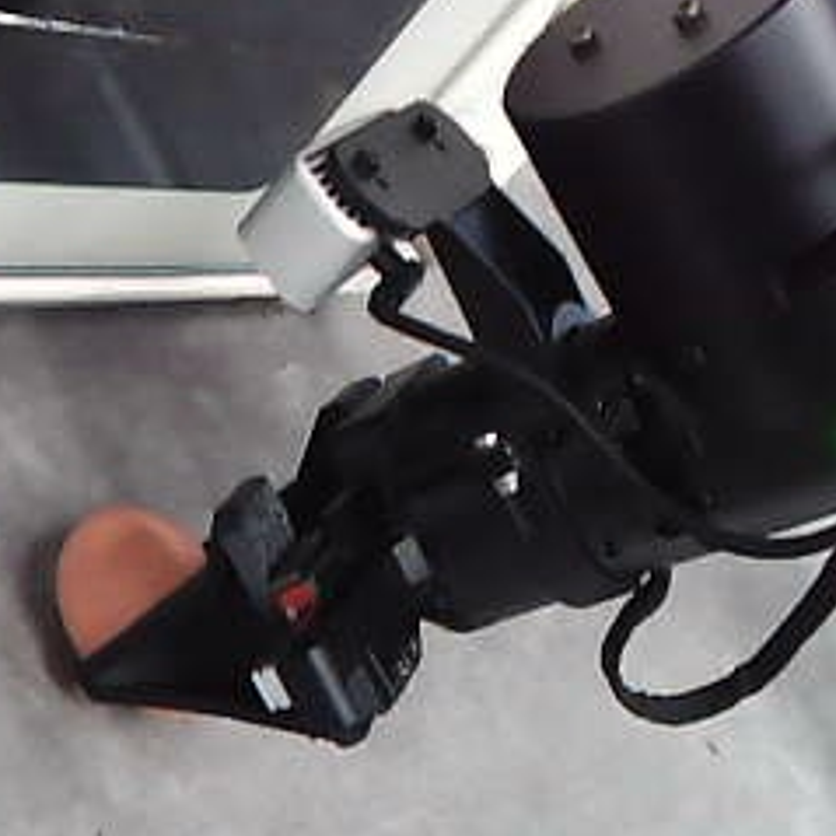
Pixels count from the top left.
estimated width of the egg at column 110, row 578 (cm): 4
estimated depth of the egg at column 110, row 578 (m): 0.41
